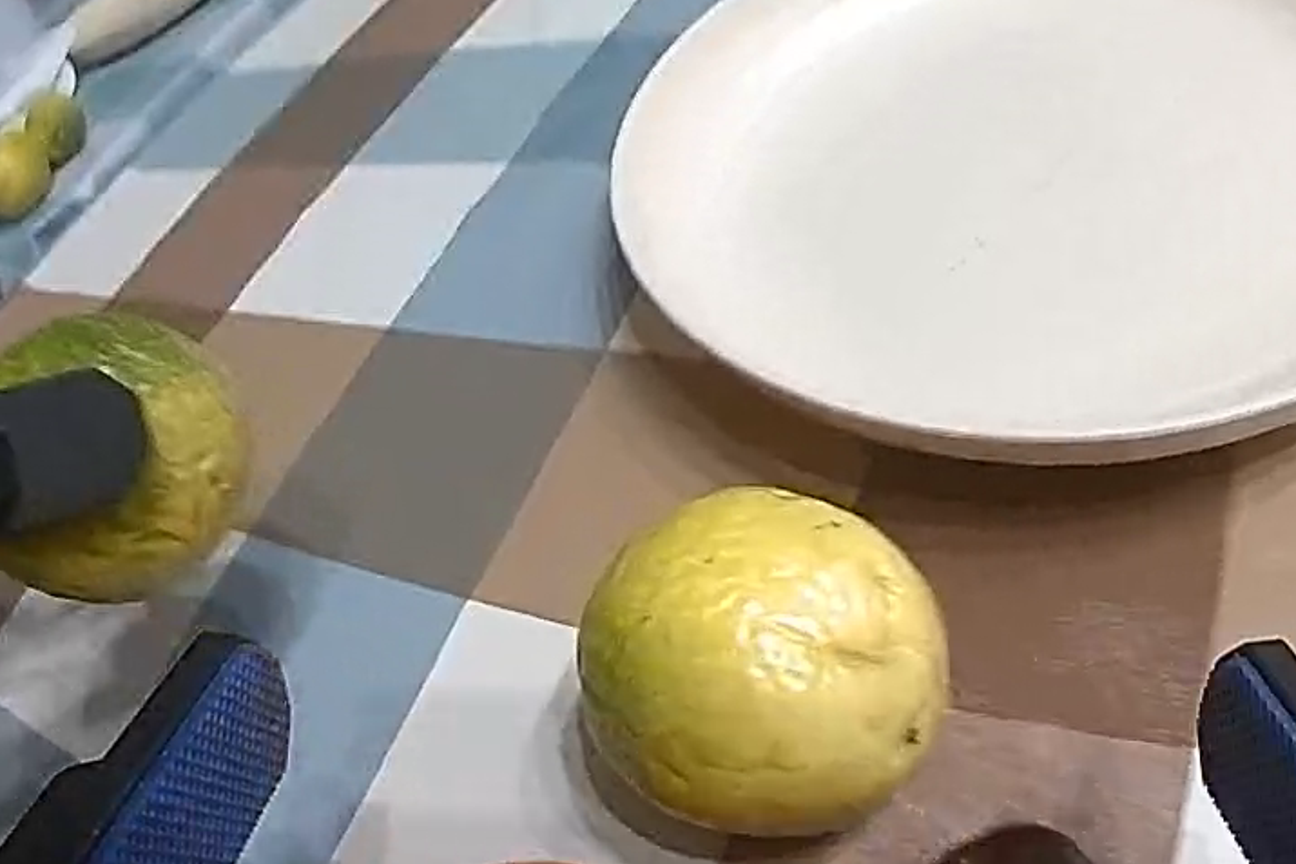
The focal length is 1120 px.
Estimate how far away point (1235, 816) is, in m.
0.10
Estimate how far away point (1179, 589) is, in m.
0.17
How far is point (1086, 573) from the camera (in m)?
0.17
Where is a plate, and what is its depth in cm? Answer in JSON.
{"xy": [1086, 167], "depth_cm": 23.6}
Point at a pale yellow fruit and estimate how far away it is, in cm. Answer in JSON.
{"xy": [764, 658], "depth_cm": 13.1}
